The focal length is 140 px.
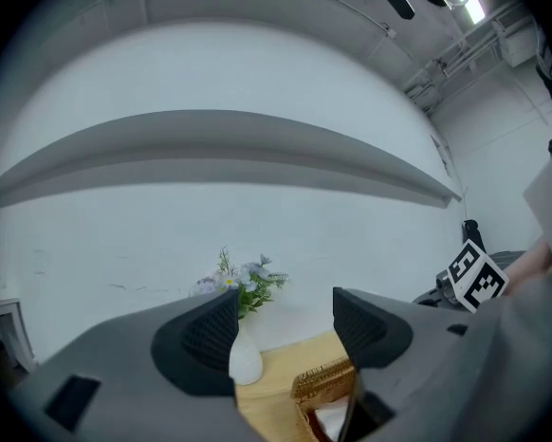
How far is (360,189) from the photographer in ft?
2.09

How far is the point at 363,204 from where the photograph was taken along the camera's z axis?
62.2cm

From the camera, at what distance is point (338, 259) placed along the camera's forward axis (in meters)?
0.53

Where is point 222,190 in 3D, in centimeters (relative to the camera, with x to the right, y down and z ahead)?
(-17.9, -10.3, 46.0)

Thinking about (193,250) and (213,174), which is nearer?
(193,250)

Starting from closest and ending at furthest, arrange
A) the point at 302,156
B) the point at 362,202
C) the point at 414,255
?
the point at 302,156 → the point at 362,202 → the point at 414,255

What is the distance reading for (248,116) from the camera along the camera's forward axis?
0.36 m

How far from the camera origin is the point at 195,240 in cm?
40.9

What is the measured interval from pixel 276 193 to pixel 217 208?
207mm

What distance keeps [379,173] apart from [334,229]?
1.741ft

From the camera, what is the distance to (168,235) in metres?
0.39

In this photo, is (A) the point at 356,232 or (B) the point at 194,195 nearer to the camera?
(B) the point at 194,195

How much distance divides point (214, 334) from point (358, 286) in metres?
0.65

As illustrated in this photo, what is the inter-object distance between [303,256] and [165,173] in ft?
1.85

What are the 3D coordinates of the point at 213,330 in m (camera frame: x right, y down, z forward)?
(-0.033, 0.056, 0.060)

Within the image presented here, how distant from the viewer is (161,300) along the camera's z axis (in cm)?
34.1

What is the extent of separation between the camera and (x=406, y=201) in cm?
76.2

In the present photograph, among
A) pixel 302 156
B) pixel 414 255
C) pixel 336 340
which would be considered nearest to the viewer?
pixel 336 340

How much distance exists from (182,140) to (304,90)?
501 millimetres

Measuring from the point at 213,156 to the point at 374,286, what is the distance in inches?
34.55

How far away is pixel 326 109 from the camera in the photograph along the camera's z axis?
1.464 feet

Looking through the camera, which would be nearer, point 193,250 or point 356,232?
point 193,250

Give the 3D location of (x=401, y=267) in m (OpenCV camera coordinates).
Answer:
(0.720, 0.267, 0.636)
